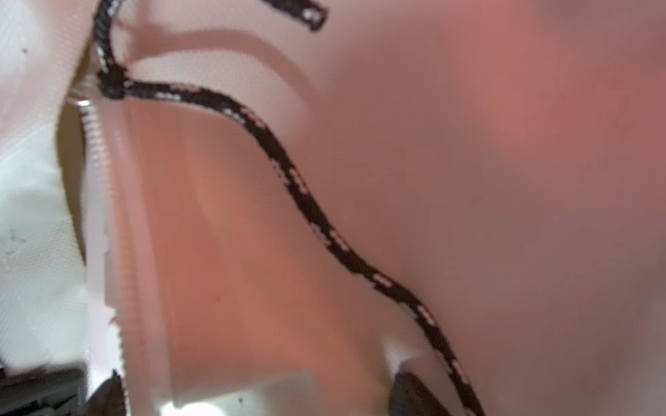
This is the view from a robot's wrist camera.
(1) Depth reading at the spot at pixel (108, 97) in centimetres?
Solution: Roughly 8.5 centimeters.
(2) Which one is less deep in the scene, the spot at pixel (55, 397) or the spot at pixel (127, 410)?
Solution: The spot at pixel (127, 410).
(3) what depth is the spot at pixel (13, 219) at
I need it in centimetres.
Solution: Roughly 9.5 centimeters.
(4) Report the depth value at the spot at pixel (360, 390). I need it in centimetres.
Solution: Roughly 10.4 centimeters.
